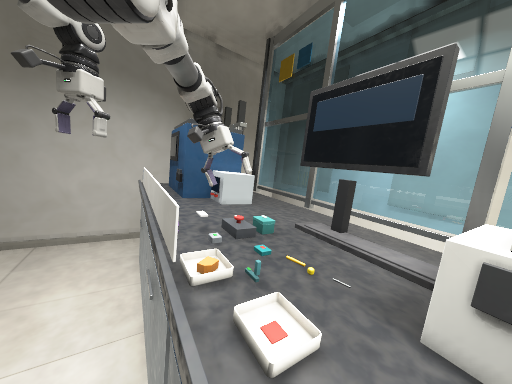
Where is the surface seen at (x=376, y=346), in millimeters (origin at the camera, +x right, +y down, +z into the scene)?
(231, 296, 368)

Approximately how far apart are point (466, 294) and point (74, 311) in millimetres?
2150

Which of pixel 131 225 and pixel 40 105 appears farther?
pixel 131 225

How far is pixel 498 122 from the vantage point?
0.967 m

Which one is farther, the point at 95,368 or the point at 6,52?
the point at 6,52

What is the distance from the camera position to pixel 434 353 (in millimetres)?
367

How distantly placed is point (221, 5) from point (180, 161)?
78.95 inches

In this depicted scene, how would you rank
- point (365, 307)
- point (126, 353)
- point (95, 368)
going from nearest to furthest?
point (365, 307) → point (95, 368) → point (126, 353)

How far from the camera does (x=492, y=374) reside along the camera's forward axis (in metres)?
0.311

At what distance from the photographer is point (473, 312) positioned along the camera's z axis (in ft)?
1.082

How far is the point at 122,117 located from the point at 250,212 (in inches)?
91.78

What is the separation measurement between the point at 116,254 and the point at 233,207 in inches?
72.04

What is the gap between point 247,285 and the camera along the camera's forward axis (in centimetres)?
50.9

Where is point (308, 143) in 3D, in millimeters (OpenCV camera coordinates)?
(312, -289, 1141)

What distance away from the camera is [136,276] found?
190.8cm

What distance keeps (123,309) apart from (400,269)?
1.856 meters

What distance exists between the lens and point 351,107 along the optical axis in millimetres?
921

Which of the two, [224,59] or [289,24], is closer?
[289,24]

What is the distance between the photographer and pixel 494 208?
61.61 inches

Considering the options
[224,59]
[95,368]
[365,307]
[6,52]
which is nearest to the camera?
[365,307]

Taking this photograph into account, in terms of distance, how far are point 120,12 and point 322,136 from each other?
1.017 metres

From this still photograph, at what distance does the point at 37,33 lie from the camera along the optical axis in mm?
1987

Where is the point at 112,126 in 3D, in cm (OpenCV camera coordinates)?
(-182.7, -83.4, 244.1)
